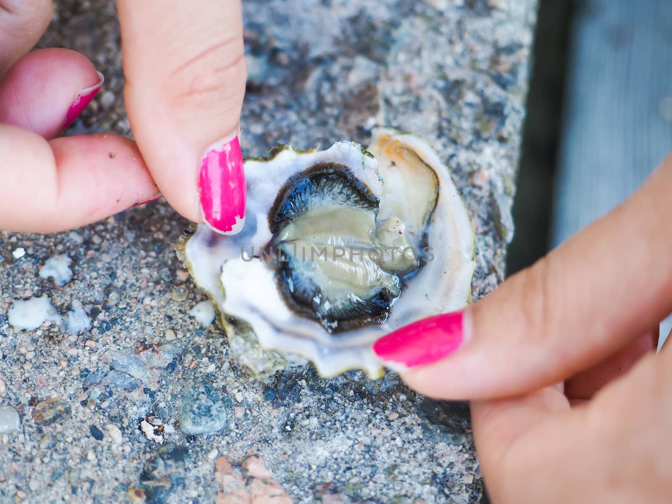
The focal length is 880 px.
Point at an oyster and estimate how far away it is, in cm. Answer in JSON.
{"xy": [335, 253], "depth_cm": 15.0}
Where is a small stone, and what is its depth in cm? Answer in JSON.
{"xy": [201, 409], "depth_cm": 14.0}
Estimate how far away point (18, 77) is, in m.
0.143
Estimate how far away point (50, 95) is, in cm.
14.3
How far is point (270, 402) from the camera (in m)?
0.143
